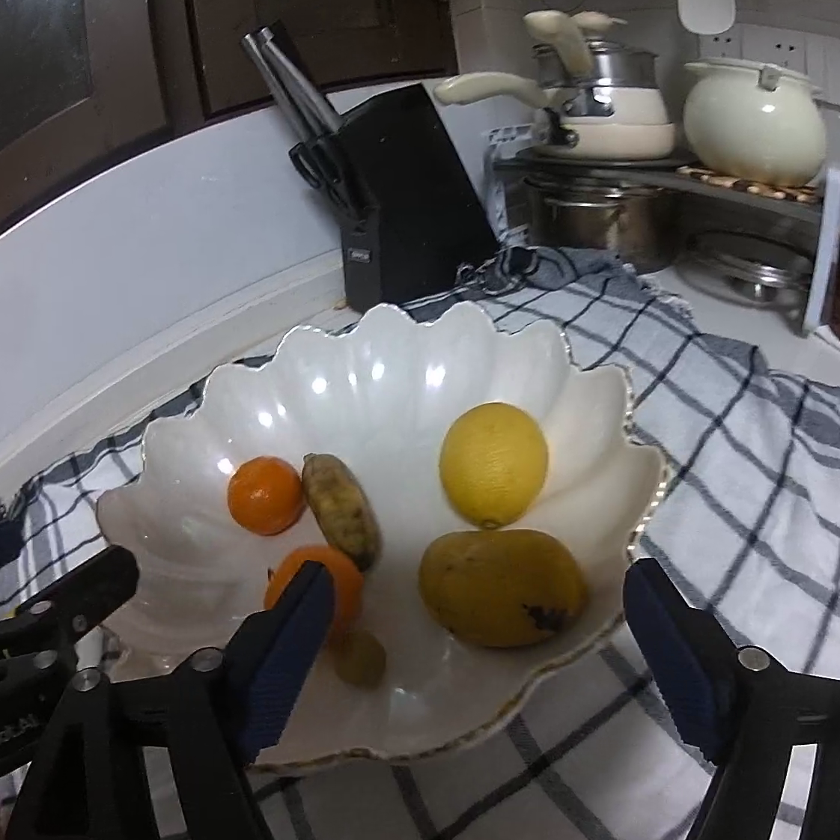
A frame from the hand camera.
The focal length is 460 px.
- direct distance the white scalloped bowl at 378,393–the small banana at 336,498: 101 mm
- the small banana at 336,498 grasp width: 28 mm
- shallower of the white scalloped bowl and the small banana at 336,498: The small banana
